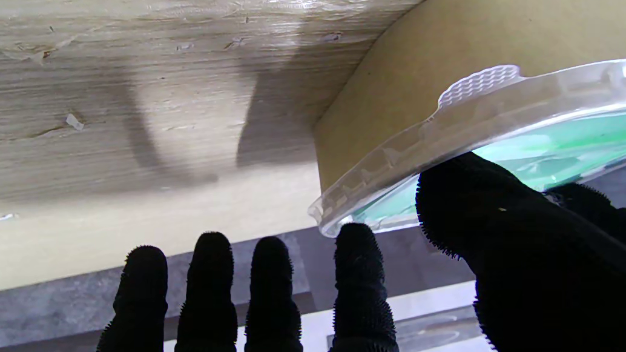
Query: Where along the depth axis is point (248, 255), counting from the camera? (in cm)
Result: around 38.7 centimetres
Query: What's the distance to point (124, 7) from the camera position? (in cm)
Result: around 6.9 centimetres
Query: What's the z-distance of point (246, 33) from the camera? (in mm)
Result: around 86 millimetres
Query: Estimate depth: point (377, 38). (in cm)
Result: around 10.5 centimetres
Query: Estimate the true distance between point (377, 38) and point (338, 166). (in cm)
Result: around 4.3 centimetres
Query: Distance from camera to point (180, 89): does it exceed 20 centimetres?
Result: no
